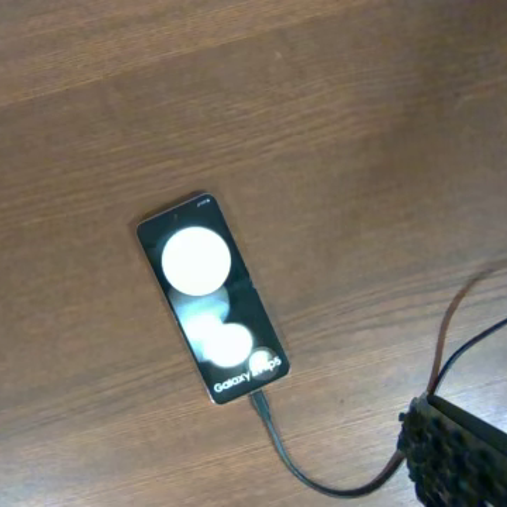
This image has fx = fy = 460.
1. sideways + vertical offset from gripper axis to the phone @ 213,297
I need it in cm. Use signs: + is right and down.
0.9, 12.7
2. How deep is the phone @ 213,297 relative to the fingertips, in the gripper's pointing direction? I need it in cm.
25.4
